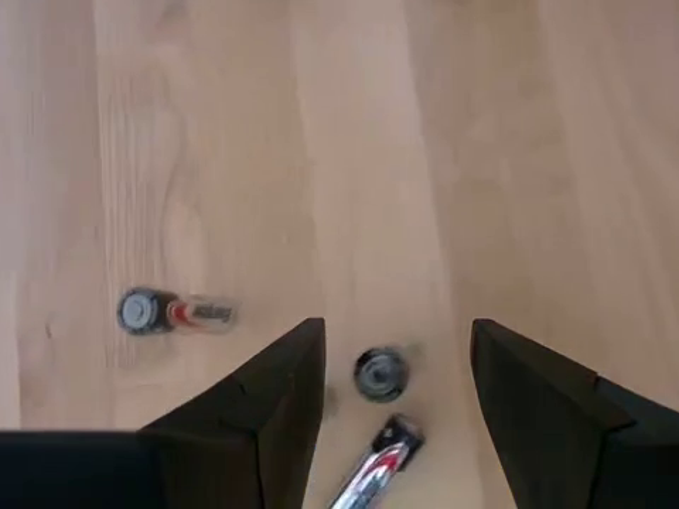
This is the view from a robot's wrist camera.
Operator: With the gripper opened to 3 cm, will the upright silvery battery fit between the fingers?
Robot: Yes
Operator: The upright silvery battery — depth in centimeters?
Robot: 11.6 cm
